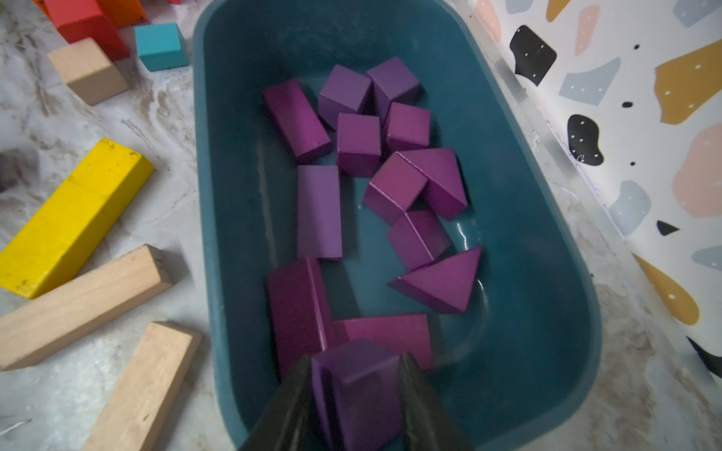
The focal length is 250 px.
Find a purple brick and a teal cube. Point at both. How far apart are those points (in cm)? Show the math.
Purple brick: pixel (307, 138), depth ≈ 17.8 cm
Teal cube: pixel (159, 40), depth ≈ 19.1 cm
Gap across the image ≈ 13.6 cm
Depth gap = 19.1 − 17.8 = 1.3 cm
Total distance = √(gap across the image² + depth gap²) = √(13.6² + 1.3²) = 13.7 cm
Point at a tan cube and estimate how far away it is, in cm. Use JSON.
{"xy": [86, 69], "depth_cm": 16.9}
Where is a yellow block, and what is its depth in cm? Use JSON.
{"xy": [111, 170], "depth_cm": 15.5}
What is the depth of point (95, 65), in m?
0.171
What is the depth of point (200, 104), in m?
0.119
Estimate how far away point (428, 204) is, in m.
0.182
